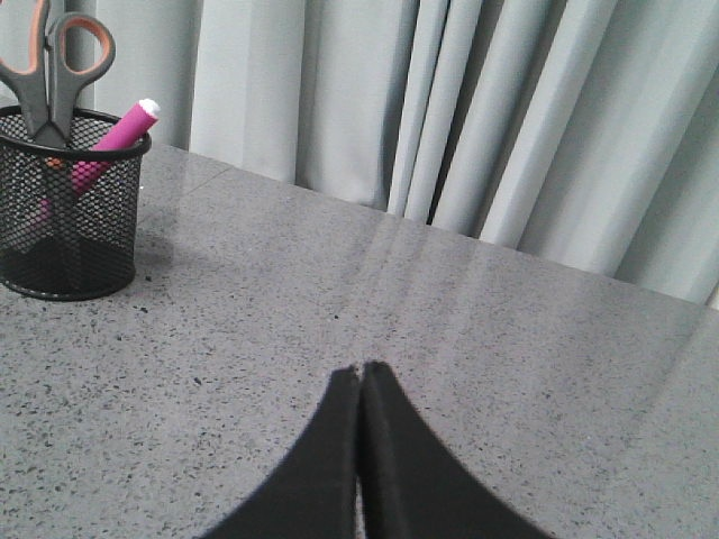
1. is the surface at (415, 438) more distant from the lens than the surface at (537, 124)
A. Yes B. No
B
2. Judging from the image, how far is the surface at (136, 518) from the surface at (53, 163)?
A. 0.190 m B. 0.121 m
A
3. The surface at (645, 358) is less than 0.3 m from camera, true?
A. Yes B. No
B
